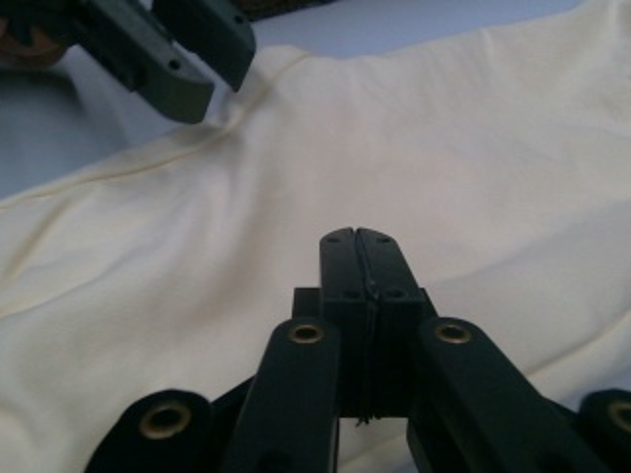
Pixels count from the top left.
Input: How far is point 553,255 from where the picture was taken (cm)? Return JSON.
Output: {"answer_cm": 12.9}
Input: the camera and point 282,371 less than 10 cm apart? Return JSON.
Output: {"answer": true}
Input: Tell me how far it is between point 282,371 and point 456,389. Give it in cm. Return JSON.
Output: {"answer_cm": 2.4}
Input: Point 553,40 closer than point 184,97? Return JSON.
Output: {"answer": false}
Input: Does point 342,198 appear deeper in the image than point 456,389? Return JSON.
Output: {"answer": true}
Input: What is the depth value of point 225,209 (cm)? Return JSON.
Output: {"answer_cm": 14.1}
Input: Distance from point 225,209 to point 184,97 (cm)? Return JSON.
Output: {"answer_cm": 3.7}
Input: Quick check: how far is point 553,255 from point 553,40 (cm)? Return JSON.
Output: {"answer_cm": 13.3}
